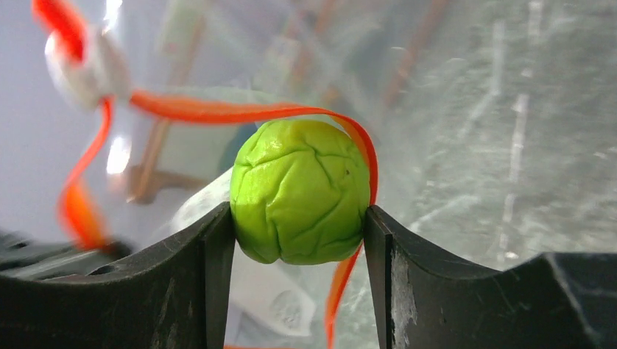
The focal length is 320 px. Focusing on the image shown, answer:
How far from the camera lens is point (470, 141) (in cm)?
38.5

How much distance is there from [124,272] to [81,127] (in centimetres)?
60.0

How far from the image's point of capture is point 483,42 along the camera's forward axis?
399 mm

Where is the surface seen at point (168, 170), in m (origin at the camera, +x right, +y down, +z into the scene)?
(-0.232, -0.007, 0.531)

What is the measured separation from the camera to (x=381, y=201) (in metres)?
0.480

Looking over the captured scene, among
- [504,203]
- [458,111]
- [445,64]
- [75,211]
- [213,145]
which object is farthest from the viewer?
[213,145]

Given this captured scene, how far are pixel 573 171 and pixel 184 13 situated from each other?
0.474 m

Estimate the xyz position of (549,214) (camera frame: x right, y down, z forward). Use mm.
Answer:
(233, 39, 302)

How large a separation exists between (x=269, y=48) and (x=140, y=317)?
1.661 feet

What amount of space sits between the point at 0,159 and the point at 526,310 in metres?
0.682

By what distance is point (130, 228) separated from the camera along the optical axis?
599mm

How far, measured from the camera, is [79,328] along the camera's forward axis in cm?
5.4

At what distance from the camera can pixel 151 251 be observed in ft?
0.299

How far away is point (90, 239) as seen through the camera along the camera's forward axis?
126 millimetres

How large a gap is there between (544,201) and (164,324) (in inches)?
13.91

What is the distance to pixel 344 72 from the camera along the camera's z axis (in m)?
0.578

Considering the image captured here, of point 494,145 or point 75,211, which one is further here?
point 494,145

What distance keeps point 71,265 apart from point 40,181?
1.725 feet

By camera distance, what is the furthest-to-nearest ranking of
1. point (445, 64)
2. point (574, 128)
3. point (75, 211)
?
point (445, 64)
point (574, 128)
point (75, 211)

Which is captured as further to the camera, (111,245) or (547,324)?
(111,245)

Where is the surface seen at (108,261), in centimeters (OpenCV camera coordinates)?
(-7.9, 3.4, 12.6)

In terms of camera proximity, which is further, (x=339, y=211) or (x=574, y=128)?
(x=574, y=128)

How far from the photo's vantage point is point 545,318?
0.038m
